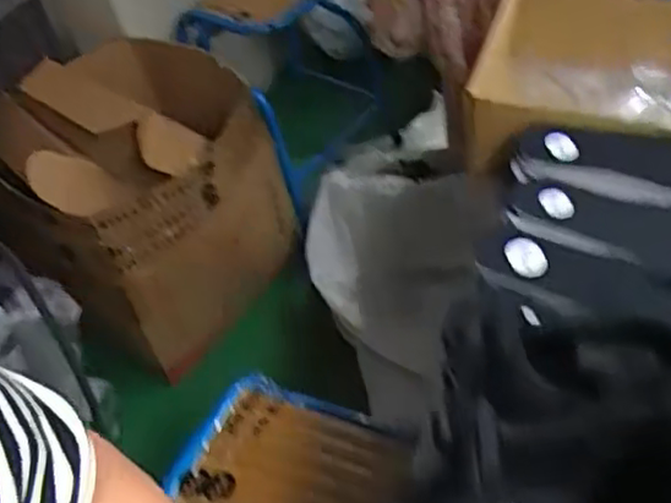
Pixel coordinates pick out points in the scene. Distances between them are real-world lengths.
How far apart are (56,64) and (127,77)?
0.127 m

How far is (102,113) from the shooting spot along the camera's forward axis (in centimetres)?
131.2

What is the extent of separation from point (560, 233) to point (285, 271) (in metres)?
0.962

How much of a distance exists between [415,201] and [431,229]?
0.196 feet

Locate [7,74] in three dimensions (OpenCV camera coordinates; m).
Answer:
(-0.556, -0.305, 1.357)

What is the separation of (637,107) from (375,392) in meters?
0.721

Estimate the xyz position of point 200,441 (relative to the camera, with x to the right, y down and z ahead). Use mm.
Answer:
(-142, 202, 832)

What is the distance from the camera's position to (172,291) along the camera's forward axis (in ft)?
4.201

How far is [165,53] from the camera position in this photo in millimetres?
1365

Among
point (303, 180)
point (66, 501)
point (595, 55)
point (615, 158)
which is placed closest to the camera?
point (66, 501)

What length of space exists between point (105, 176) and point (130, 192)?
0.045 m

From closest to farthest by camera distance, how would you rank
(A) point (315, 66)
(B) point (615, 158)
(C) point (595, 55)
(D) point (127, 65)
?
(B) point (615, 158)
(C) point (595, 55)
(D) point (127, 65)
(A) point (315, 66)

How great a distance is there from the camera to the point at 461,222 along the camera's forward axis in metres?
1.293

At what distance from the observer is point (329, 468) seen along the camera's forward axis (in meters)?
0.822

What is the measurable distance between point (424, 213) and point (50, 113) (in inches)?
24.68

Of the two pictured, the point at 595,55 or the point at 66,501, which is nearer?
the point at 66,501

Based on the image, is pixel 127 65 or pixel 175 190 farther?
pixel 127 65

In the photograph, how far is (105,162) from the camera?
46.66 inches

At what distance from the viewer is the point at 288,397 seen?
0.883m

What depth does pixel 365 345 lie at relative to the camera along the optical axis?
4.297 feet

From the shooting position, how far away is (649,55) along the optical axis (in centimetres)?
74.3

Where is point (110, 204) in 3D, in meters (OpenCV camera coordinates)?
(-0.338, -0.072, 1.193)

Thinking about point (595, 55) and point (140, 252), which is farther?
point (140, 252)
